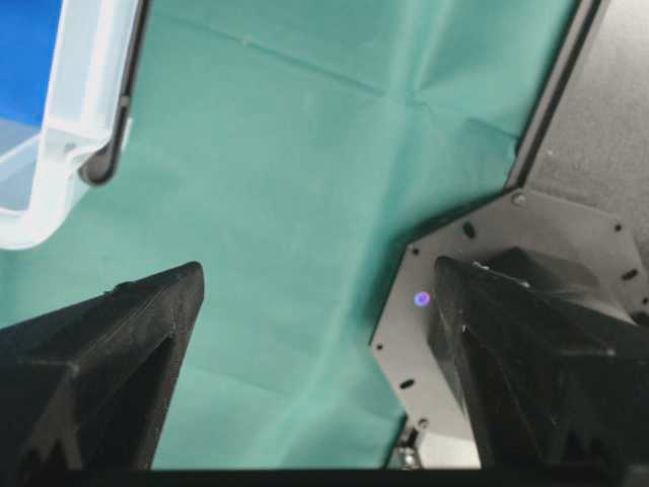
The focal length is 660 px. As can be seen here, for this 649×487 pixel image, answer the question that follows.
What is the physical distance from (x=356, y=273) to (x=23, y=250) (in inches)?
9.27

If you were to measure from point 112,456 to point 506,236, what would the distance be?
375 mm

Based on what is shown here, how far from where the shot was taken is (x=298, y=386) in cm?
51.3

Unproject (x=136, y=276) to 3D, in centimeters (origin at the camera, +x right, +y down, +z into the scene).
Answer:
(-13.2, 1.7, 47.3)

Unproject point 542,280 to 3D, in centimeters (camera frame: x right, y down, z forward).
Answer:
(14.1, 1.8, 42.1)

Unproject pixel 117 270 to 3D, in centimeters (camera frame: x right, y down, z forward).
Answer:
(-14.6, 1.3, 47.1)

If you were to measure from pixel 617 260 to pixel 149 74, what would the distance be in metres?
0.32

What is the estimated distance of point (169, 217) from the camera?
0.46 metres

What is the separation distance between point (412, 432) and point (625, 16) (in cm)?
33.8

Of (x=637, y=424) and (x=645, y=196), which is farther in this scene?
(x=645, y=196)

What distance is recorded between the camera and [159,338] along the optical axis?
13.3 centimetres

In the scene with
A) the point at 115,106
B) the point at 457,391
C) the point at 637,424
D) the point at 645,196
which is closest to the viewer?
the point at 637,424

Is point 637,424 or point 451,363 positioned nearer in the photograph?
point 637,424

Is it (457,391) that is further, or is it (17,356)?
(457,391)

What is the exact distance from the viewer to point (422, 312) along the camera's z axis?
47.7 cm

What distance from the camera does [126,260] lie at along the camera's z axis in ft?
1.54

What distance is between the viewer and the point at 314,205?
1.518 ft

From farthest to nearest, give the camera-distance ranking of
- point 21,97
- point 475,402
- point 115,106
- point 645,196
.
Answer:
1. point 645,196
2. point 21,97
3. point 115,106
4. point 475,402

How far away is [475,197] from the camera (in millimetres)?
466

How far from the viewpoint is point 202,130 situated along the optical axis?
0.44 metres

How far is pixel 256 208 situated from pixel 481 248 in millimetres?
158

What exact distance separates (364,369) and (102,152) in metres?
0.27

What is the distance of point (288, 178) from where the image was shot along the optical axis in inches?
17.90
